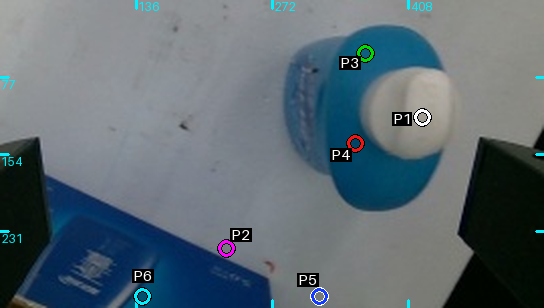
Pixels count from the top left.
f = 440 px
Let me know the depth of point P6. 10 inches.
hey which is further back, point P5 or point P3 Point P5.
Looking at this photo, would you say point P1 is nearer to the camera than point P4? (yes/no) Yes.
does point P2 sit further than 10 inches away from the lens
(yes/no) Yes.
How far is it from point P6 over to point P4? 6 inches.
